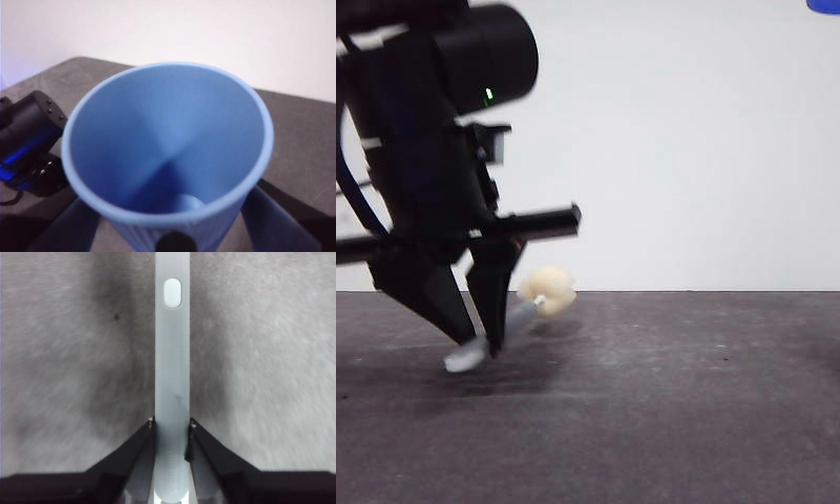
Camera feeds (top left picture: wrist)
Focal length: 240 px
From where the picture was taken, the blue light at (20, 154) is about 0.321 meters away.
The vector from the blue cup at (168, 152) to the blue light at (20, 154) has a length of 0.271 meters.
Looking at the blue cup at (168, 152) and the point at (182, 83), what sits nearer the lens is the point at (182, 83).
